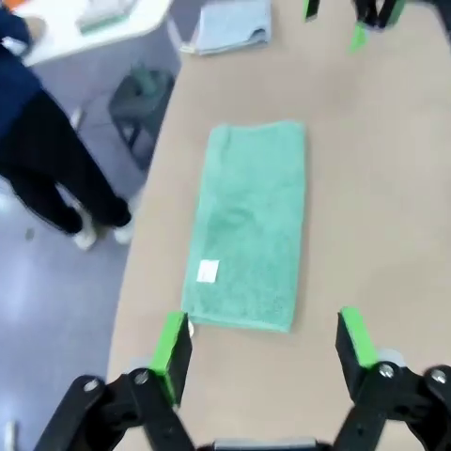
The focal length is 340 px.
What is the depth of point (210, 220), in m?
0.533
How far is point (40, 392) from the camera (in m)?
1.336
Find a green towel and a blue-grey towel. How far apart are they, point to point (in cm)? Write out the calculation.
Green towel: at (247, 226), depth: about 52.0 cm
Blue-grey towel: at (234, 24), depth: about 67.9 cm
Difference across the image: about 46.7 cm
Depth difference = 67.9 - 52.0 = 15.9 cm
Distance = sqrt(difference across the image^2 + depth difference^2) = sqrt(46.7^2 + 15.9^2) = 49.3 cm
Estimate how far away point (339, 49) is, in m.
0.633
